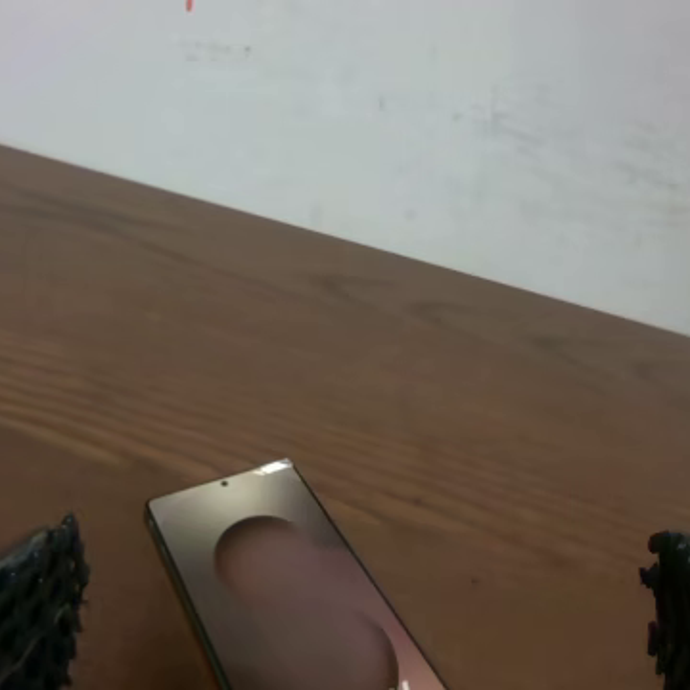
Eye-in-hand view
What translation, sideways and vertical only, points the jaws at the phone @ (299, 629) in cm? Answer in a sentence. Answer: Move the gripper 3.4 centimeters to the left and 14.3 centimeters down.
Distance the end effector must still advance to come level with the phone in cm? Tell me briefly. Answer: 10.5 centimeters more.
